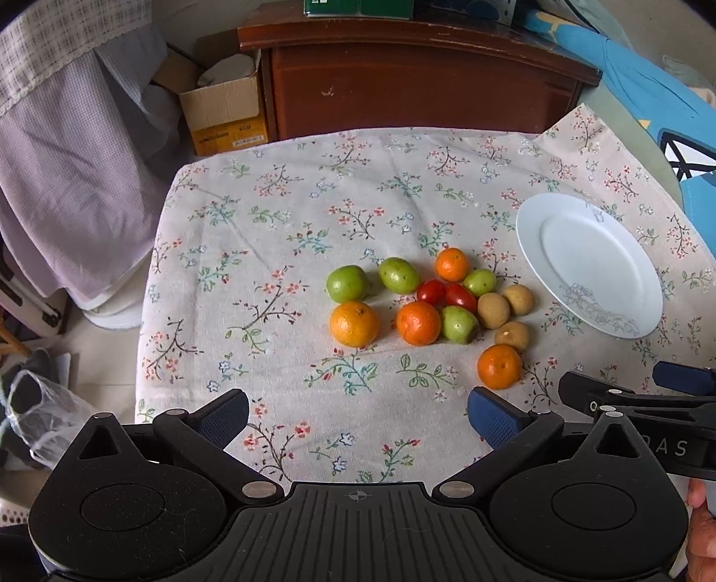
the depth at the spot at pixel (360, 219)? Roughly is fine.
roughly 0.33 m

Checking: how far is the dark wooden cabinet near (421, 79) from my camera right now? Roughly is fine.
roughly 0.36 m

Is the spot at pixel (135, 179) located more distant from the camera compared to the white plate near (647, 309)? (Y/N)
Y

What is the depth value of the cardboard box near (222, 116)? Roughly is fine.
roughly 0.45 m

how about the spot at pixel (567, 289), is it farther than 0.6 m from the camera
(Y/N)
N

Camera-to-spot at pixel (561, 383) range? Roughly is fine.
roughly 0.16 m

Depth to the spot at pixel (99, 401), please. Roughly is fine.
roughly 0.50 m

